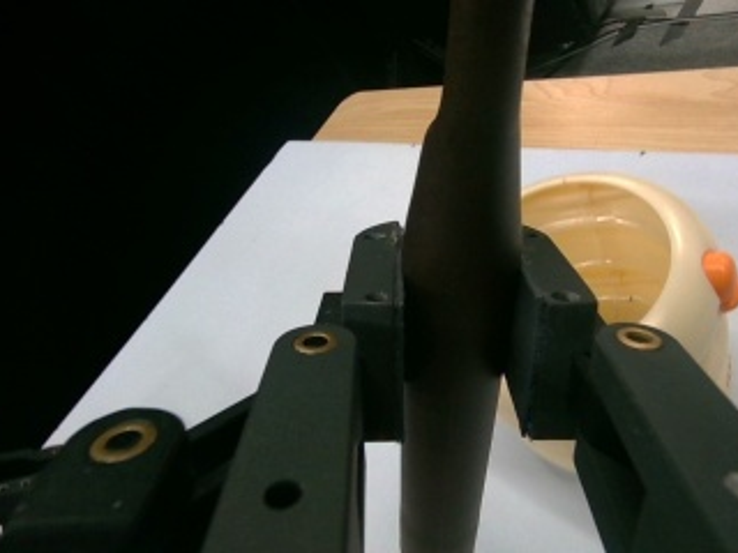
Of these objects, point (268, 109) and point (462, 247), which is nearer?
point (462, 247)

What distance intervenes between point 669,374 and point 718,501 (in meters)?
0.02

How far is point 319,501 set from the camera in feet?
0.16

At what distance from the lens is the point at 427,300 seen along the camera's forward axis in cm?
8.8

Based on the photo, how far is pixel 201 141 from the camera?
105.7 cm

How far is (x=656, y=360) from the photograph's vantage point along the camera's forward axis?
0.221 ft

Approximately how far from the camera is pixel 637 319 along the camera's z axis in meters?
0.24

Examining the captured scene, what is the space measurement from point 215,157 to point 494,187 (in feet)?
3.57

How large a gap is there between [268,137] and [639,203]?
3.613 ft

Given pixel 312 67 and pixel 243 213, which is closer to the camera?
pixel 243 213

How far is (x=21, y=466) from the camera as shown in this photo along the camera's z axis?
302mm

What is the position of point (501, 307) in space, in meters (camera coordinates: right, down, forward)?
(0.024, 0.006, 0.089)

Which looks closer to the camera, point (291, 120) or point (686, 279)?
point (686, 279)

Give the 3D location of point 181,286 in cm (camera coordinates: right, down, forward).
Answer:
(-18.9, 1.1, 52.3)

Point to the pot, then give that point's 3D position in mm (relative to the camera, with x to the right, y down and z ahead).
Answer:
(628,261), at (119, -7, 221)

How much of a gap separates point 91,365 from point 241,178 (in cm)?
47.9

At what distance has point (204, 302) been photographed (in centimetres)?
48.3

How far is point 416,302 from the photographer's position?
89mm
